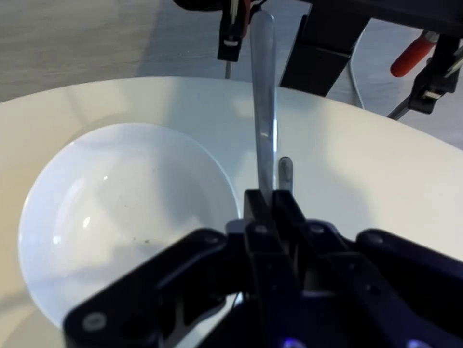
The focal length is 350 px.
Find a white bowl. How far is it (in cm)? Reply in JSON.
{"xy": [132, 187], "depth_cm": 33.2}
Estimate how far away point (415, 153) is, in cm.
34.1
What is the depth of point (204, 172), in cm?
31.0
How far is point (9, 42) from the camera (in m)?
1.24
